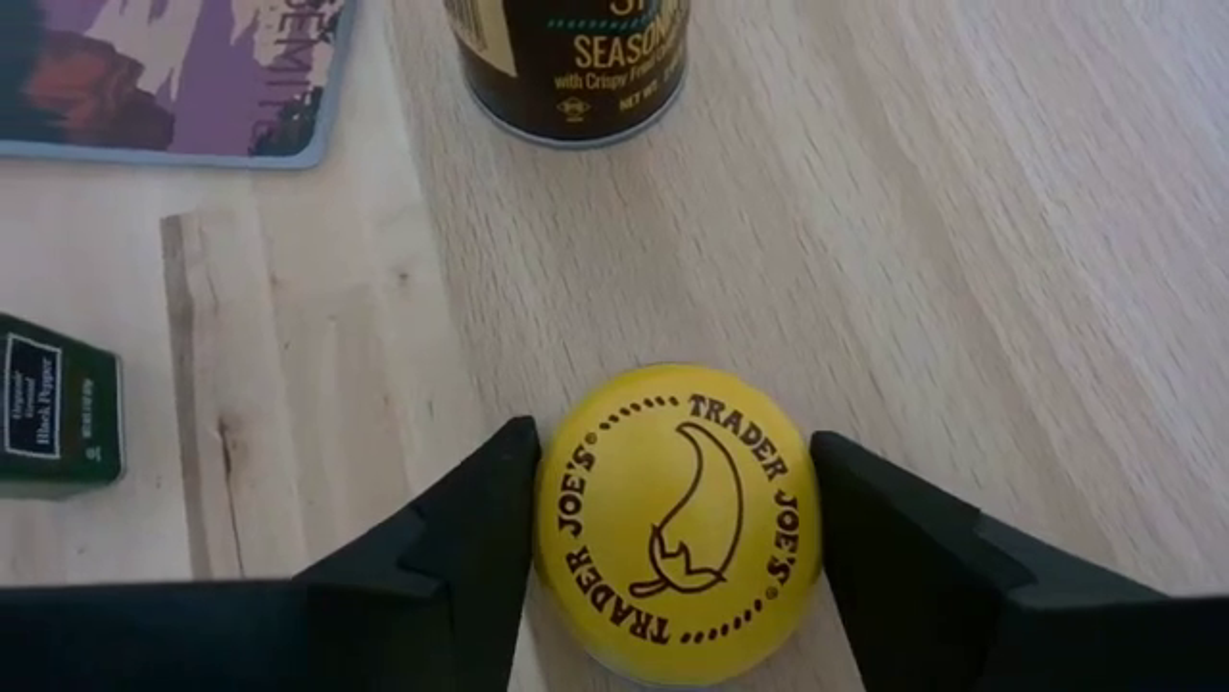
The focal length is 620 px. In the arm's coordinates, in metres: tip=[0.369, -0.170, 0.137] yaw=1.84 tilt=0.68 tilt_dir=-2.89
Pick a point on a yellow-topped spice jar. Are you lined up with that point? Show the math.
Yellow-topped spice jar: pixel (676, 508)
Going straight down, the gripper lands at: (678, 456)
Error right in the picture ≈ -0.002 m
Error up in the picture ≈ -0.010 m
Picture right, in the arm's axes = (cos(yaw), sin(yaw)) = (cos(1.84), sin(1.84)) = (-0.266, 0.964)
Picture up, in the arm's axes = (-sin(yaw), cos(yaw)) = (-0.964, -0.266)
Move = error right * picture right + error up * picture up = -0.002 * (-0.266, 0.964) + (-0.010) * (-0.964, -0.266) = (0.010, 0.001) m
Goal = tip + move = (0.369, -0.170) + (0.010, 0.001) = (0.379, -0.169) m
Distance to move = sqrt(0.010^2 + 0.001^2) = 0.010 m
Lined up (within 0.02 m)? 0.010 < 0.02, so yes
